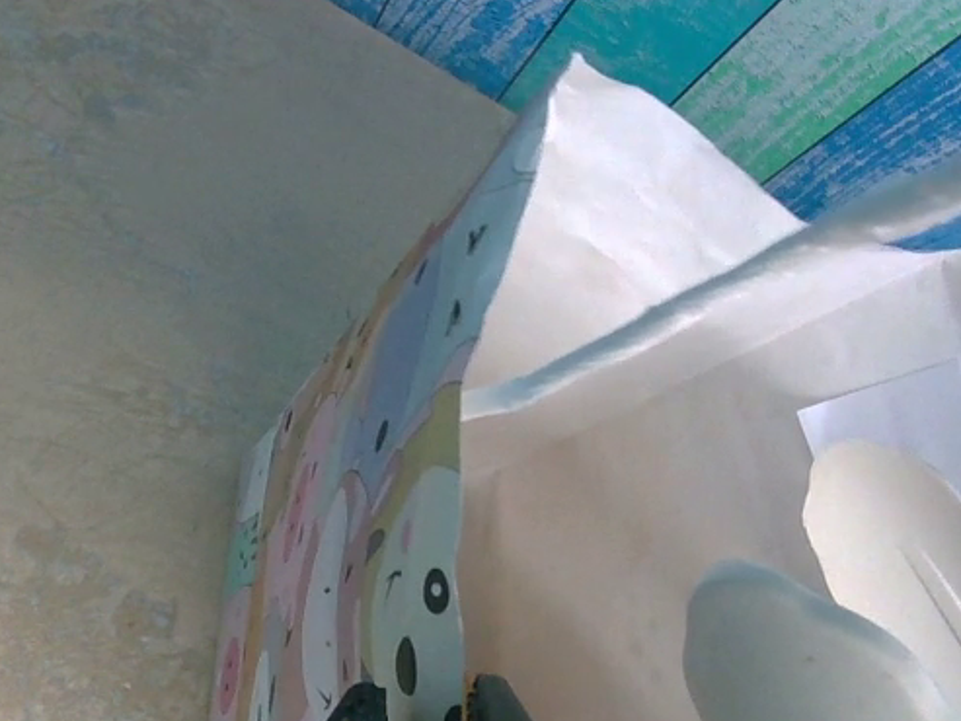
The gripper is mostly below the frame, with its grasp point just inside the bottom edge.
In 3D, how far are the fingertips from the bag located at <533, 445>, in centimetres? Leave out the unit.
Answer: 21.6
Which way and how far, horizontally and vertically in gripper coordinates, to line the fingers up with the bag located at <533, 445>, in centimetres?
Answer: right: 4.2 / down: 6.2
